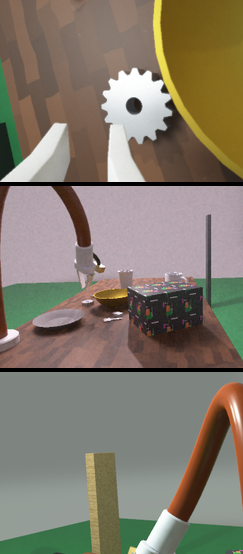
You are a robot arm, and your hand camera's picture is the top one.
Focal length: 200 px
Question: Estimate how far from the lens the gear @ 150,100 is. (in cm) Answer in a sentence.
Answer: Measured from the camera, the gear @ 150,100 is 11.9 cm away.

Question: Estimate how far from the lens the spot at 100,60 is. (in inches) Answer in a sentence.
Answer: The camera is separated from the spot at 100,60 by 5.8 in.

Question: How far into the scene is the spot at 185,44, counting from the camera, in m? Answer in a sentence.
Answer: The camera sees the spot at 185,44 at a depth of 0.097 m.

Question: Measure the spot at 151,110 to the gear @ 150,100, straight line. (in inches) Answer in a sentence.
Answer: A straight line from the spot at 151,110 to the gear @ 150,100 would be 0.2 in long.

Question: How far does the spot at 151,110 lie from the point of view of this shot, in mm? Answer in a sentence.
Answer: Looking through the camera, the spot at 151,110 is about 119 mm away.

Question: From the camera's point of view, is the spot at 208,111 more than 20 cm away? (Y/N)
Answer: N.

